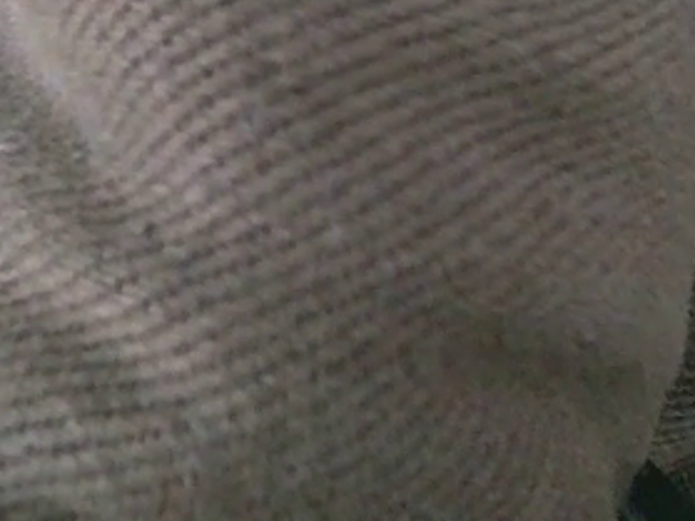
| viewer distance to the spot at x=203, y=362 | 6.4 centimeters |
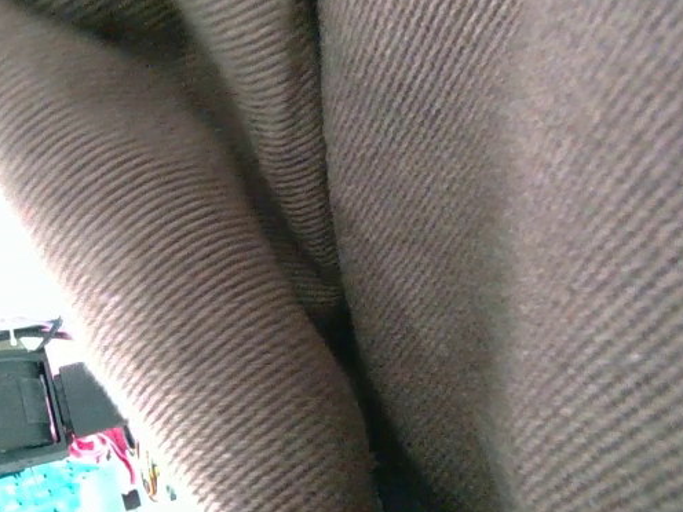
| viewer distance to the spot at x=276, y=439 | 6.3 centimeters |
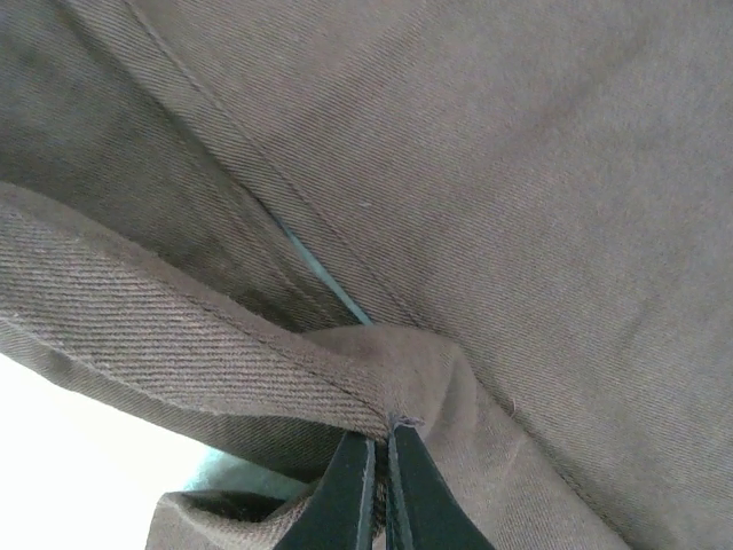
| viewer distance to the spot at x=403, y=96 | 15.8 centimeters |
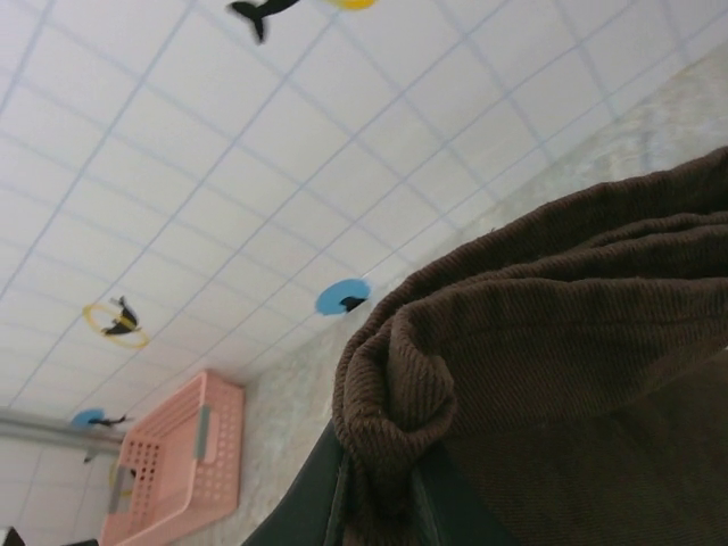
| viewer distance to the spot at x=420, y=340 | 10.5 centimeters |
